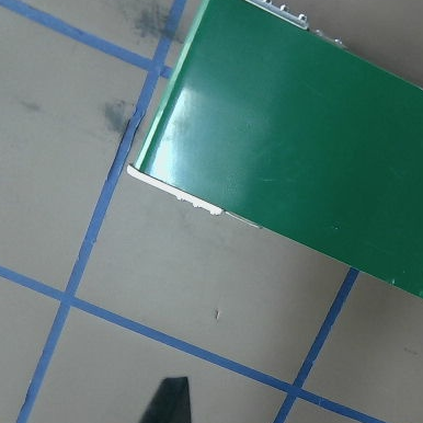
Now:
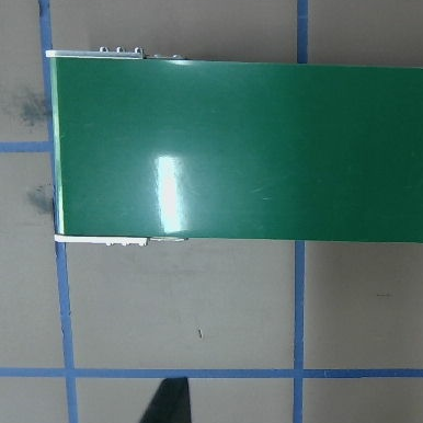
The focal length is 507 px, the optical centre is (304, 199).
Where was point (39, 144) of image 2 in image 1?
[141, 58]
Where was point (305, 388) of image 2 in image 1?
[294, 407]
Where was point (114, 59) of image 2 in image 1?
[275, 16]
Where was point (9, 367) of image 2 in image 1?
[6, 268]
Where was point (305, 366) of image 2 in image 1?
[304, 386]
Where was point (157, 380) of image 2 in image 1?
[152, 342]
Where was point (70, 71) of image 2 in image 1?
[224, 8]
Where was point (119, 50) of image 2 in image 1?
[283, 9]
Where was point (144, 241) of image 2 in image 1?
[217, 211]
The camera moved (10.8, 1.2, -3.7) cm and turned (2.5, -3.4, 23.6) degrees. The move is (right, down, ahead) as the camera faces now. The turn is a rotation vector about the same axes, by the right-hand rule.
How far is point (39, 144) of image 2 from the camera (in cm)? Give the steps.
Match in image 1: (141, 58)
Lens distortion: small
Corrected for the turn = (141, 58) rotated by (-2.5, 3.4, -23.6) degrees = (137, 152)
Shift in x = 137 − 39 = 98 px
Pixels from centre = 137 − 304 = -167 px
Depth = (focal length × move right − pixels from centre × move ahead) / shift = (507 × 10.8 − (-167) × (-3.7)) / 98 = (5475.6 − 617.9) / 98 = 4857.7 / 98 = 49.6 cm
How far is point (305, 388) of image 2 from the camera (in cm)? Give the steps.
Match in image 1: (294, 407)
Lens distortion: small
Corrected for the turn = (294, 407) rotated by (-2.5, 3.4, -23.6) degrees = (414, 414)
Shift in x = 414 − 305 = 109 px
Pixels from centre = 414 − 304 = 110 px
Depth = (focal length × move right − pixels from centre × move ahead) / shift = (507 × 10.8 − 110 × (-3.7)) / 109 = (5475.6 − (-407)) / 109 = 5882.6 / 109 = 54.0 cm
